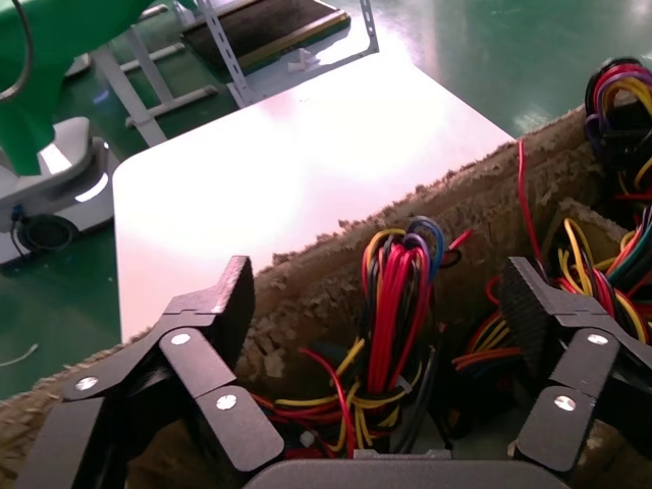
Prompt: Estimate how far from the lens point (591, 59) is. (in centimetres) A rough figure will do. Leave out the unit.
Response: 178

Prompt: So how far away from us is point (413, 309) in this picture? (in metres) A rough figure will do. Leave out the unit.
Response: 0.15

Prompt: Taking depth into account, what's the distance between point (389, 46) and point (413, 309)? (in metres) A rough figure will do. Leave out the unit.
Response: 2.41

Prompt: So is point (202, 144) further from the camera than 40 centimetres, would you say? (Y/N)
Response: Y.

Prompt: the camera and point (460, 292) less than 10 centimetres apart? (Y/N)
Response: N.

